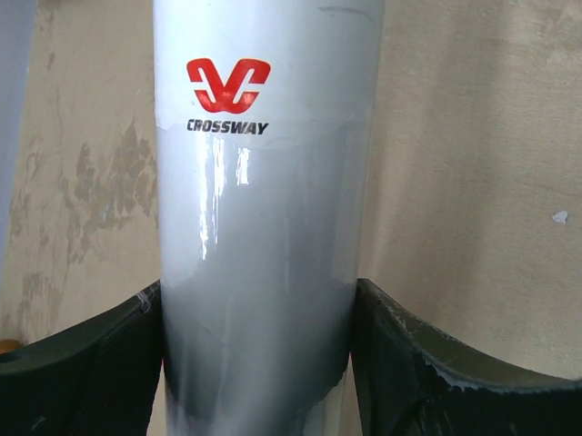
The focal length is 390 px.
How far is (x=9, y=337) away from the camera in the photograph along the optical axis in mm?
485

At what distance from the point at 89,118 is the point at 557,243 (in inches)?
16.56

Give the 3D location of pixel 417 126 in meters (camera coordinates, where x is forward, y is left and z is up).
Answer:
(0.207, -0.067, 0.048)

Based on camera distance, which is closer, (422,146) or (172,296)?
(172,296)

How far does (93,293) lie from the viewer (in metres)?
0.38

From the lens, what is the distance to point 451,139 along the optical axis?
19.6 cm

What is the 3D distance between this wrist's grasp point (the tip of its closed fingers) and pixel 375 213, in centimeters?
9.3

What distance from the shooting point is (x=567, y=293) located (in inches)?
6.47

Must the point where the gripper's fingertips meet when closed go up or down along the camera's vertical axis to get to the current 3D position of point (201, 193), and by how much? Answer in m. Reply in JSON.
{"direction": "up", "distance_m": 0.032}

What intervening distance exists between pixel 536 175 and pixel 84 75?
43.6 cm

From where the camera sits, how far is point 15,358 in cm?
7.2

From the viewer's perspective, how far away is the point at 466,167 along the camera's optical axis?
191mm

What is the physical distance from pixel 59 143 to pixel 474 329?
458mm

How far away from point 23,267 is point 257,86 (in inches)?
20.22

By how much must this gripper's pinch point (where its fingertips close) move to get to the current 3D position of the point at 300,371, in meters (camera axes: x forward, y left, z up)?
(-0.038, -0.011, -0.017)

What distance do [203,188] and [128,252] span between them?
0.28 meters

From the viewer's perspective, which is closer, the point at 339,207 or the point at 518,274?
the point at 339,207

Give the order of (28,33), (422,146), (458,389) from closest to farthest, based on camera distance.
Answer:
(458,389)
(422,146)
(28,33)

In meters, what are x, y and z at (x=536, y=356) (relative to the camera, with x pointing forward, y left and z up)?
(0.169, -0.107, -0.060)

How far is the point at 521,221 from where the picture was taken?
0.18 metres

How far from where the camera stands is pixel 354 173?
10.4 centimetres

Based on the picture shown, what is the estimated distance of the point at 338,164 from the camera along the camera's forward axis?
0.326 feet

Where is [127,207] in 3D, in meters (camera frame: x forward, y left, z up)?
(0.356, 0.149, 0.010)

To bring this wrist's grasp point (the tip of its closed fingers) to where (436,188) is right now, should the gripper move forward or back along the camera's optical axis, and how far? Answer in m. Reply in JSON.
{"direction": "forward", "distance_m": 0.051}

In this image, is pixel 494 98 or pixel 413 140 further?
pixel 413 140

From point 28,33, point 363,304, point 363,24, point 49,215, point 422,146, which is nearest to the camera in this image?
point 363,24

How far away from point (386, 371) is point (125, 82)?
36.7 cm
